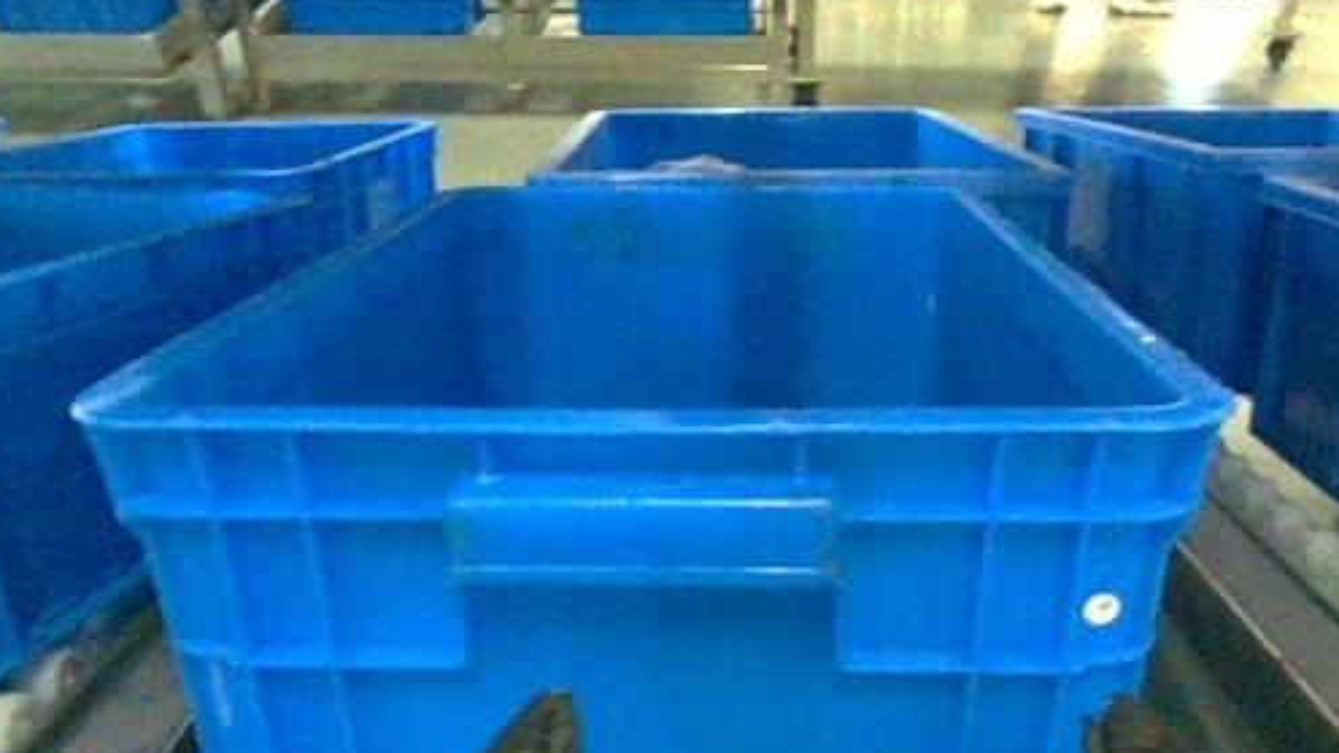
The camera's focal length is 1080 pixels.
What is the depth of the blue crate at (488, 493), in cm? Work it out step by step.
True span: about 29.6 cm
Edges: (108, 489), (1193, 502)
Apparent span = sqrt((1193 - 108)^2 + (502 - 489)^2) = 1085 px
Depth = focal length * true span / apparent span = 1080 * 29.6 / 1085 = 29.5 cm
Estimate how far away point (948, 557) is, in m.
0.296
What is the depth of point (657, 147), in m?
1.039
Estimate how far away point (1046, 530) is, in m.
0.292
